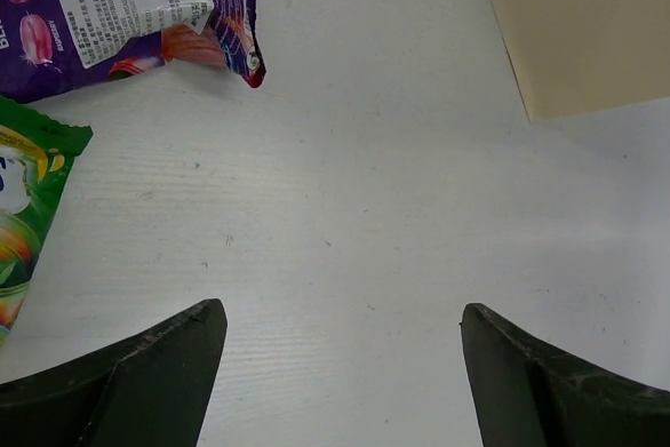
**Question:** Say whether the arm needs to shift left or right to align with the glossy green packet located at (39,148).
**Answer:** left

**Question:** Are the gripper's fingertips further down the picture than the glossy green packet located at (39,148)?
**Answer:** yes

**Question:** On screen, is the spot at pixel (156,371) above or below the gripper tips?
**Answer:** below

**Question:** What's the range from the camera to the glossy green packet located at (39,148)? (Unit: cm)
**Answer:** approximately 19.8 centimeters

